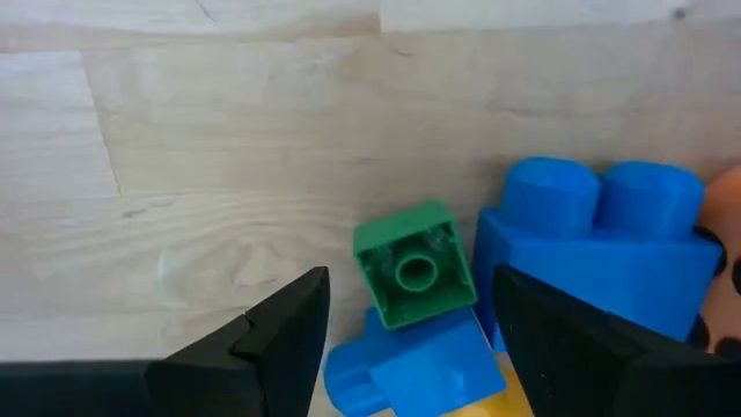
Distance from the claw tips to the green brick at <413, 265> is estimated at 0.7 cm.
